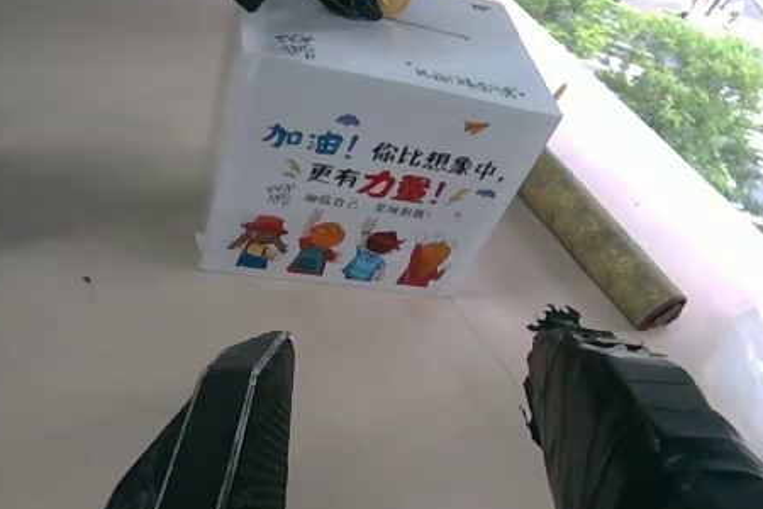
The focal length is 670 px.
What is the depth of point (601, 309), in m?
0.486
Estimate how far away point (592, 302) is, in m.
0.488
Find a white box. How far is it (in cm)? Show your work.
Location: (380, 143)
Edges: (222, 116), (539, 152)
Span in pixels = √((539 - 222)² + (152 - 116)²) = 319 px
Physical span ≈ 17.3 cm
Distance from the camera = focal length × physical span / span in pixels = 670 × 17.3 / 319 = 36.3 cm
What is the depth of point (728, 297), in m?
0.509
